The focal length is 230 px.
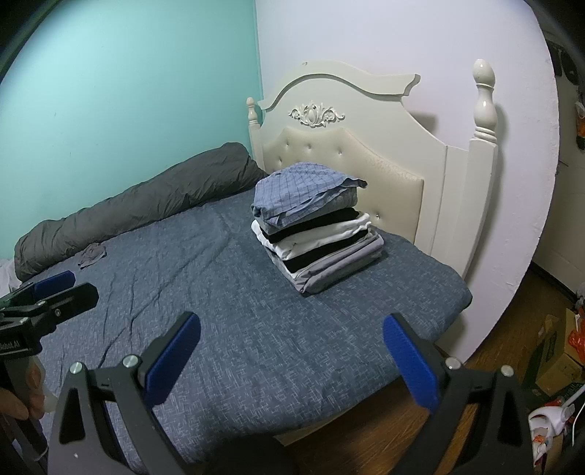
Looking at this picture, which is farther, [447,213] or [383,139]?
[383,139]

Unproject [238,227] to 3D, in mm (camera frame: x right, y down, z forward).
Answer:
(-220, -96, 901)

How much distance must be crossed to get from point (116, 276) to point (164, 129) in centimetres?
95.0

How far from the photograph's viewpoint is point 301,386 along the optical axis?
0.34 meters

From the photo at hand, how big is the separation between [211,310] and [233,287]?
0.315 ft

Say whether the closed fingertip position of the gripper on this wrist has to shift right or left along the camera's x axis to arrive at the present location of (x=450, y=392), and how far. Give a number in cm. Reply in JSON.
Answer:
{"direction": "right", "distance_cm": 5.2}

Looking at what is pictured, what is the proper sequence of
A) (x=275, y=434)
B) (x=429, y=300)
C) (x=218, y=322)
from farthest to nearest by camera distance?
(x=218, y=322) → (x=429, y=300) → (x=275, y=434)

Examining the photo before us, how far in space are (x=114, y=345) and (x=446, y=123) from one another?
111.1 cm

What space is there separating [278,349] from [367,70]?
0.89 metres

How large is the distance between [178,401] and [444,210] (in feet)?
2.52

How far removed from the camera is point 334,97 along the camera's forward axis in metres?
0.66

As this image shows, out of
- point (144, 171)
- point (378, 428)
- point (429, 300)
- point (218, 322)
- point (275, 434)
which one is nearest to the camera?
point (275, 434)

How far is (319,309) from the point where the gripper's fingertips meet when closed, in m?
0.38

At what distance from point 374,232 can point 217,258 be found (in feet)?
1.66

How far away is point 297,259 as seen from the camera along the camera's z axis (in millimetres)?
512

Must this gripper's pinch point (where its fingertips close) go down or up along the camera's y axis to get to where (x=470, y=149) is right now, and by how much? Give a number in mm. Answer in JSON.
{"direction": "up", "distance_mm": 270}

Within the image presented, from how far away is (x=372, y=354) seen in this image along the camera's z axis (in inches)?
14.42

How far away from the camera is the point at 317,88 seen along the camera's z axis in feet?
2.31

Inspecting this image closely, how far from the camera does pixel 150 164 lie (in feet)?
3.70

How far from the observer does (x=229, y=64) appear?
1053 millimetres

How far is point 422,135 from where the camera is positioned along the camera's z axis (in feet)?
1.53

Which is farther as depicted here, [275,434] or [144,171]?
[144,171]

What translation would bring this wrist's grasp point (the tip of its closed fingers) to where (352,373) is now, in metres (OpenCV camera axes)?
(0.106, 0.182, 0.217)

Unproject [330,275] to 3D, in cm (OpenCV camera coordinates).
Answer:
(9.1, 5.8, 52.9)

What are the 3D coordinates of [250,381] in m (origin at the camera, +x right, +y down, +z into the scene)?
(-0.076, 0.238, 0.354)

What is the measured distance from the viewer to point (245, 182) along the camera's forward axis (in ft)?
3.91

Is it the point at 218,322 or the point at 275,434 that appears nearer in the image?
the point at 275,434
